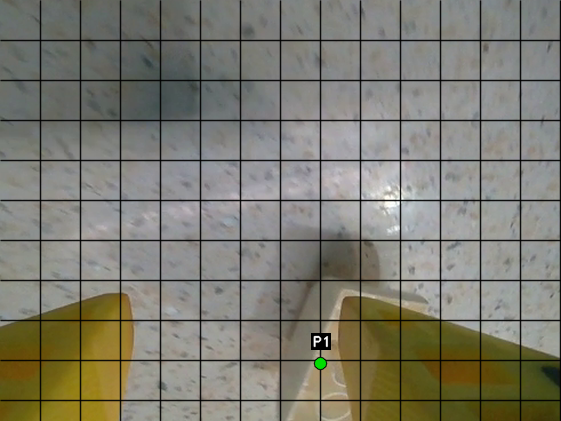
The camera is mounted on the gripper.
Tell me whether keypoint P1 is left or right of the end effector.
Right.
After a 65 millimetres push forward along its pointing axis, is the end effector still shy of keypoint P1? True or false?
False.
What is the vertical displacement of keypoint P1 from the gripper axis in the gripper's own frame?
Down by 62 millimetres.
